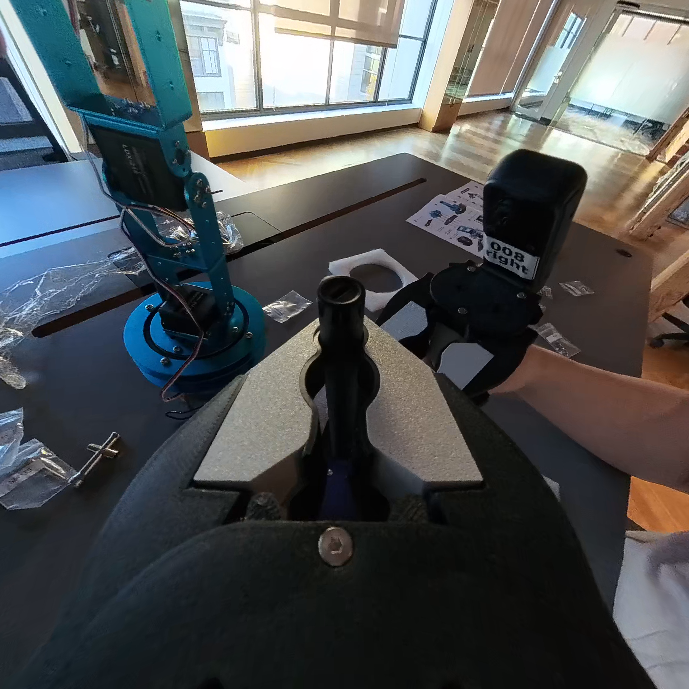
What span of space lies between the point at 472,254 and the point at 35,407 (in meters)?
0.684

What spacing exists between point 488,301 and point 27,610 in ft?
1.219

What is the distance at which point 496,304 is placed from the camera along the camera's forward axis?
20.1cm

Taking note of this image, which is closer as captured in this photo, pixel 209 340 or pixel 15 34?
pixel 209 340

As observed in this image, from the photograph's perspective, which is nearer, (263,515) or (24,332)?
(263,515)

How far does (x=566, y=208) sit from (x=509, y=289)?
0.072m

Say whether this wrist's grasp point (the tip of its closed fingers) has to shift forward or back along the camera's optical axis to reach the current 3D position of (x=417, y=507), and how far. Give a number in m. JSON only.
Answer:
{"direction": "back", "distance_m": 0.094}

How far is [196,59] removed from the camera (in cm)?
280.3

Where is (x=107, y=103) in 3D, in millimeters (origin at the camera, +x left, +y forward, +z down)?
(126, 154, -129)

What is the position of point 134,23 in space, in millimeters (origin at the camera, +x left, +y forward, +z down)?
(86, 118, -131)

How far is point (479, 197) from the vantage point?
0.800 metres

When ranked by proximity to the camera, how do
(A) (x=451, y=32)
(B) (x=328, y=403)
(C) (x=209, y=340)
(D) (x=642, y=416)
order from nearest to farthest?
(B) (x=328, y=403)
(C) (x=209, y=340)
(D) (x=642, y=416)
(A) (x=451, y=32)

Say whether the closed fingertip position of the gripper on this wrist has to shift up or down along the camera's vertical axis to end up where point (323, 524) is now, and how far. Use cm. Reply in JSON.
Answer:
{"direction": "down", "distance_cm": 4.7}

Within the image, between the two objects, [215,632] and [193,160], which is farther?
[193,160]

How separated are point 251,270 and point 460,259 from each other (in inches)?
15.64

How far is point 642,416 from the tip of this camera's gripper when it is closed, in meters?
0.334

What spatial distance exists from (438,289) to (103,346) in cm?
36.2

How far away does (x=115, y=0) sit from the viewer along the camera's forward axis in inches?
70.88

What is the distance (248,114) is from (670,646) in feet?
15.033

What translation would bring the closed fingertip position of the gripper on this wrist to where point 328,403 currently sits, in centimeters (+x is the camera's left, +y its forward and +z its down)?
(0.8, -0.5, 4.4)

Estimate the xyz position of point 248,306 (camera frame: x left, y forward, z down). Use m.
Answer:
(0.098, 0.296, -0.038)

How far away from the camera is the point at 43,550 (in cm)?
21.0

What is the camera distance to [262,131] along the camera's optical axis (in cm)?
339.8

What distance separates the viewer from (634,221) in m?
3.783

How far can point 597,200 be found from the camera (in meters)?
4.259

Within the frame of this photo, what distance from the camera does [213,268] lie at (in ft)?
0.736

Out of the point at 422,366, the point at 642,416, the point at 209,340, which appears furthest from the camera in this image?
the point at 642,416
